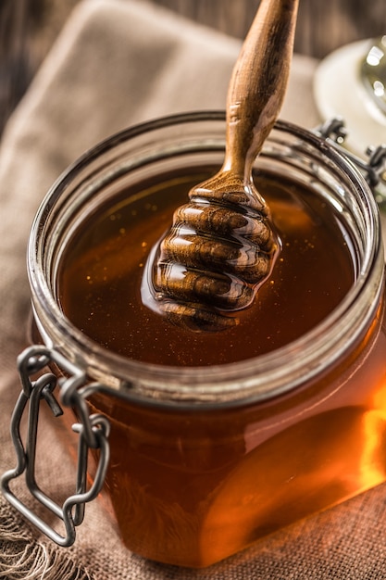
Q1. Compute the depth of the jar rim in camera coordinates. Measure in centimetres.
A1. 35.3 cm.

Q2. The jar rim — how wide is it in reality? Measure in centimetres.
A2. 9.5 cm.

